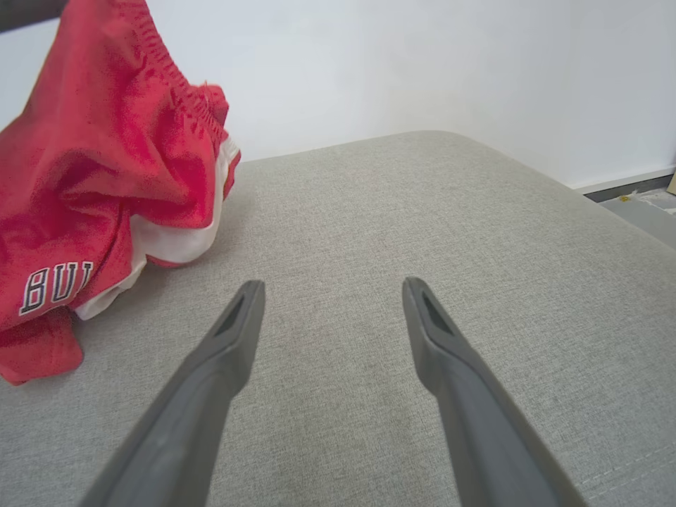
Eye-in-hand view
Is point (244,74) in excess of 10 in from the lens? Yes
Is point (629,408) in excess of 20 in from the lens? No
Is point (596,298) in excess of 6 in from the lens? Yes
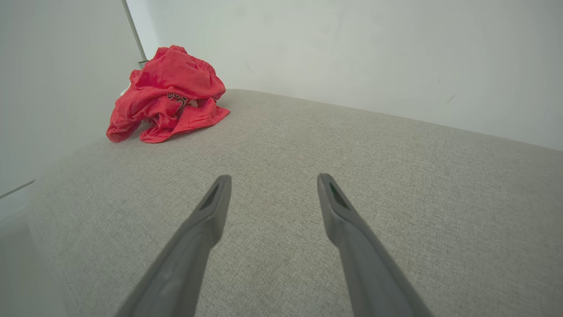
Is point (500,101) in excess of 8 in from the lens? Yes
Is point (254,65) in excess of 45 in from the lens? No
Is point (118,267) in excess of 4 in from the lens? Yes
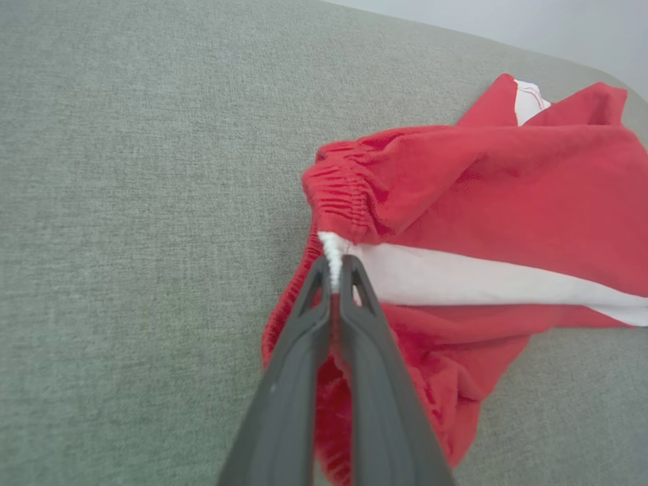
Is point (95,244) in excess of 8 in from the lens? No
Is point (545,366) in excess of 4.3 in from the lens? Yes
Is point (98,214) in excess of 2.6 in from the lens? Yes
